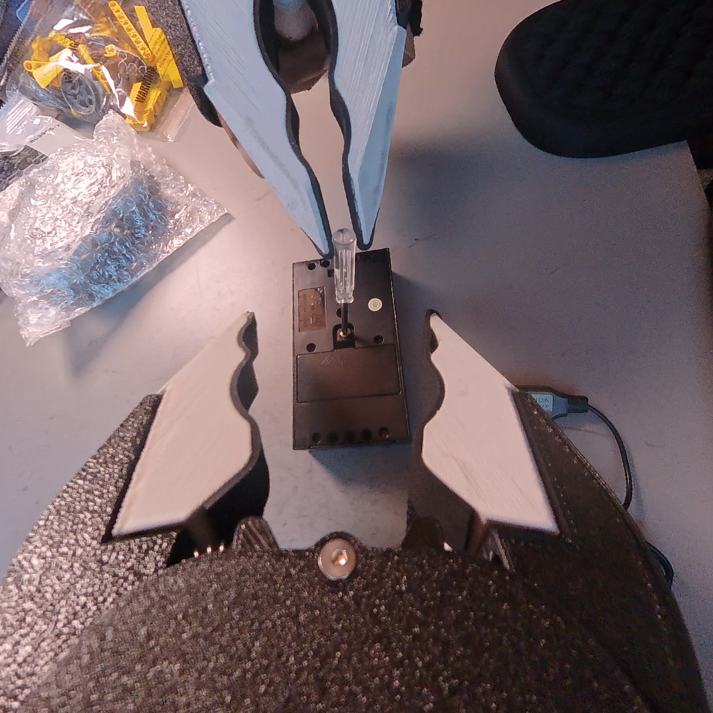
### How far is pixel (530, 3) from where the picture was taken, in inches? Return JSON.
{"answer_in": 10.0}

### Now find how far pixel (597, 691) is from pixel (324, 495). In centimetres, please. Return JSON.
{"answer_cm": 14.1}

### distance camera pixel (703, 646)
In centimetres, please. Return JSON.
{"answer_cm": 13.4}

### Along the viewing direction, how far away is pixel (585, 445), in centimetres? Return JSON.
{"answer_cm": 16.1}

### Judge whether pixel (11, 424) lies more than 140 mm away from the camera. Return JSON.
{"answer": true}

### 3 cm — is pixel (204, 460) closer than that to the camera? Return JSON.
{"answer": false}

